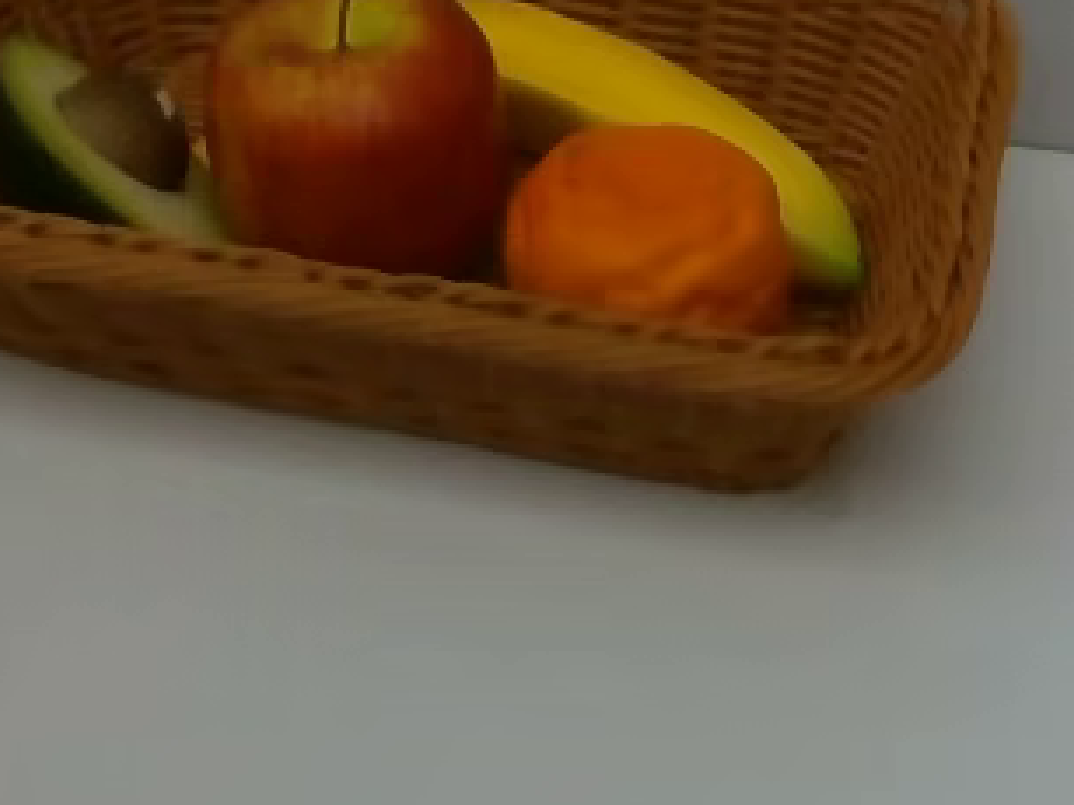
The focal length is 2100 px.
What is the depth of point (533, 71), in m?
0.59
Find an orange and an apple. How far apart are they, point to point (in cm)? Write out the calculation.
Orange: pixel (641, 218), depth ≈ 52.6 cm
Apple: pixel (351, 89), depth ≈ 52.6 cm
Difference across the image ≈ 7.9 cm
Depth difference = 52.6 - 52.6 = 0.0 cm
Total distance = √(difference across the image² + depth difference²) = √(7.9² + 0.0²) = 7.9 cm
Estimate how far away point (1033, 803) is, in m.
0.49
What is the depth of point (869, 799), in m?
0.49
